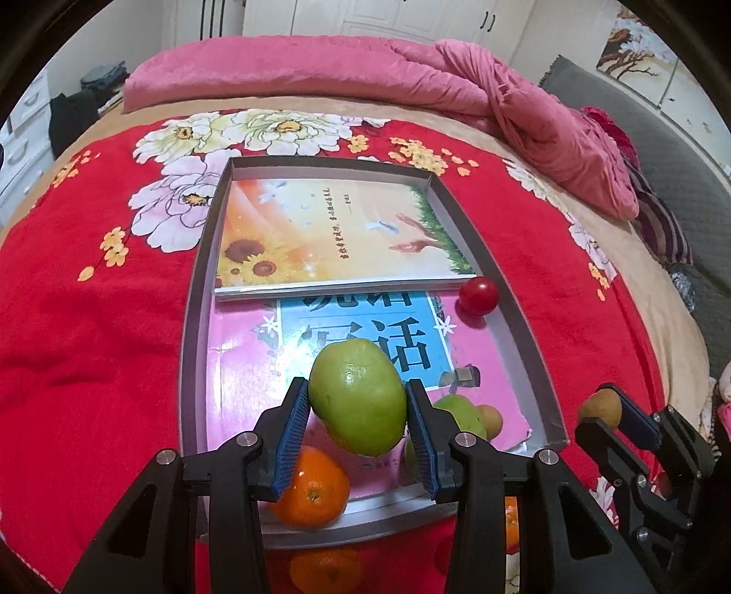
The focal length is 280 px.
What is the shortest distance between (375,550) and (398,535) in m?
0.017

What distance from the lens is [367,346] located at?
116mm

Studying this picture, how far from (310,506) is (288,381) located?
7.9 centimetres

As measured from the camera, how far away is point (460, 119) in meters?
0.575

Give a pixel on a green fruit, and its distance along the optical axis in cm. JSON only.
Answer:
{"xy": [359, 398], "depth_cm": 10.1}

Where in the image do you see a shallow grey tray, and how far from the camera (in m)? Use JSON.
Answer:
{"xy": [503, 293], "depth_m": 0.211}

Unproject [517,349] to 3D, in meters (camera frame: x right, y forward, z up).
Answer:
(0.123, 0.195, -0.029)

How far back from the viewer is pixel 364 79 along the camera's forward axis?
456mm

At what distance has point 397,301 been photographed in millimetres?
209

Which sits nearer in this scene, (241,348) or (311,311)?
(241,348)

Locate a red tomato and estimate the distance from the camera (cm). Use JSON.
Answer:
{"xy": [478, 296], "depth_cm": 20.3}

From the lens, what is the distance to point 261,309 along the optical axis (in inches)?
7.13

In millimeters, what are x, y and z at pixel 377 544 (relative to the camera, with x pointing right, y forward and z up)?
(10, 121, -132)

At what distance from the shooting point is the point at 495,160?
0.401m

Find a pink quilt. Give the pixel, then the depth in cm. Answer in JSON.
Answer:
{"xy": [411, 82], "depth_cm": 48.0}

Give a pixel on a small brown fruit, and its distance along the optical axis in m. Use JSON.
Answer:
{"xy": [491, 418], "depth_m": 0.152}

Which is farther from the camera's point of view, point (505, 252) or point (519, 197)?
point (519, 197)

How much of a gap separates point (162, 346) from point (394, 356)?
0.156 metres

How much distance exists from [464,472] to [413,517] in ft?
0.229

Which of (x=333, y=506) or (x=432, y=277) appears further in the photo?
(x=432, y=277)

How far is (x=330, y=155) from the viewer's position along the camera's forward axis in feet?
1.001

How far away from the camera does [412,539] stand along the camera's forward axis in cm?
12.5
